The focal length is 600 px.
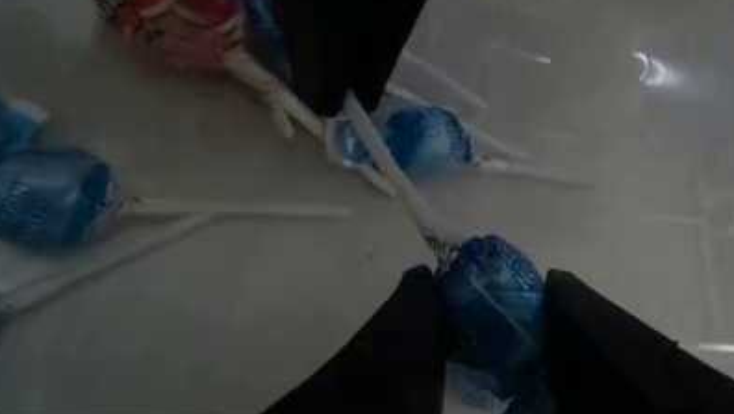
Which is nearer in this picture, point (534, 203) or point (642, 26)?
point (534, 203)

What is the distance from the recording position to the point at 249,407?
0.145 metres

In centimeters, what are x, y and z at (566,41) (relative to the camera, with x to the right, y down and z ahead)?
(7.0, -5.8, 20.4)

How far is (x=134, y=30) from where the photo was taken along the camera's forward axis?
0.138 meters

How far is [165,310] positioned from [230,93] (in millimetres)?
56

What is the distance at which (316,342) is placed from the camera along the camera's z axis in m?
0.153

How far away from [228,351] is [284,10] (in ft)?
0.262

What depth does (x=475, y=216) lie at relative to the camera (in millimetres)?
177

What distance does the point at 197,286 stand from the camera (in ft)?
0.481

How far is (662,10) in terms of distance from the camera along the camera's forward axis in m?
0.226

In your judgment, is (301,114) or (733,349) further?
(733,349)

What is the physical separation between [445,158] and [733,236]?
0.131 metres

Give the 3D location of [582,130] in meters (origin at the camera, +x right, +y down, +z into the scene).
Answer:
(0.074, -0.026, 0.198)

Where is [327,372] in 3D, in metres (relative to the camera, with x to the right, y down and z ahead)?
(-0.004, 0.019, 0.069)

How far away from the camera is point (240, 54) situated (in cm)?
14.7

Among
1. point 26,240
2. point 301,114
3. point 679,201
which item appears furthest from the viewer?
point 679,201

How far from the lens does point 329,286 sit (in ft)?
0.515

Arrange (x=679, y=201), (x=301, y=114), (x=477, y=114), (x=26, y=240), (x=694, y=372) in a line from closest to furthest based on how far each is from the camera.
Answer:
(x=694, y=372) < (x=26, y=240) < (x=301, y=114) < (x=477, y=114) < (x=679, y=201)

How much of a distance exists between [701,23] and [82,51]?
0.740 ft

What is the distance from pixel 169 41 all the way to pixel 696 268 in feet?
0.602

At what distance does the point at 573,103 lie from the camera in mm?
199

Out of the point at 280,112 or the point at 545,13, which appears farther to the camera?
the point at 545,13
